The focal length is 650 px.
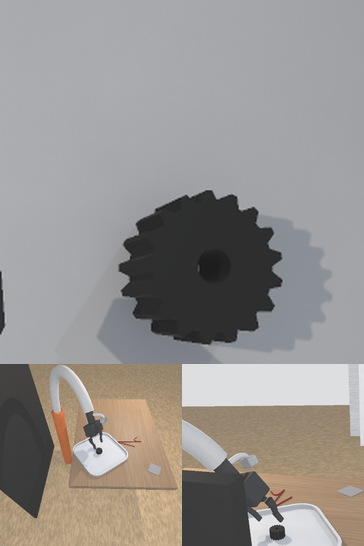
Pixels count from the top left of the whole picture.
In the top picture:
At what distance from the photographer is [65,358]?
16.7 cm

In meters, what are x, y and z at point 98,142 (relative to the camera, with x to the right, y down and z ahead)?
(-0.023, -0.011, 0.180)

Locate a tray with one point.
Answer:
[109,106]

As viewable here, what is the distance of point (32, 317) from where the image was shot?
166 mm

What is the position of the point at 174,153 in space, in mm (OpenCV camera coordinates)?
(-2, -8, 187)

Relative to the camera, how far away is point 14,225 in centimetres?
16.8

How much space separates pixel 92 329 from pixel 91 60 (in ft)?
0.242

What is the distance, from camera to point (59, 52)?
181 mm

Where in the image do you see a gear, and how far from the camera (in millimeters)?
(222,265), 167 millimeters

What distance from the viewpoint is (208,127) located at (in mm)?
192

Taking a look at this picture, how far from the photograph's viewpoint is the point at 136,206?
180 millimetres

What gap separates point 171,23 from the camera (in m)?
0.194

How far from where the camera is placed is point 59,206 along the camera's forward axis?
173 millimetres
